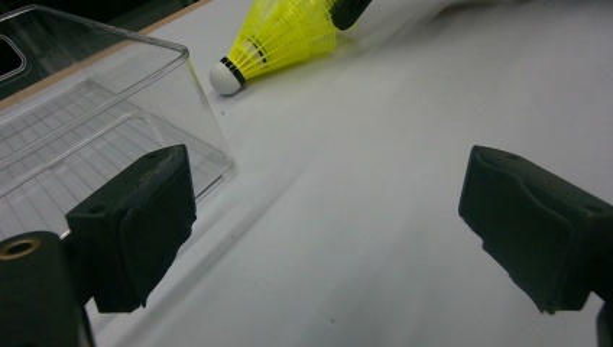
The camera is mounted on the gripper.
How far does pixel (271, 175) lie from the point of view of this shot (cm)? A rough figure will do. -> Close to 19 cm.
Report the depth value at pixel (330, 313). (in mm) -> Roughly 131 mm.
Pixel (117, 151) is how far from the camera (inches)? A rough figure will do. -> Close to 9 in.
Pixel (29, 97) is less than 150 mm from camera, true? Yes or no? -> No.
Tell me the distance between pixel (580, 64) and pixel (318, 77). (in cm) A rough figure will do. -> They're about 19 cm apart.
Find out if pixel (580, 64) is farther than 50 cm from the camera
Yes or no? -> No.
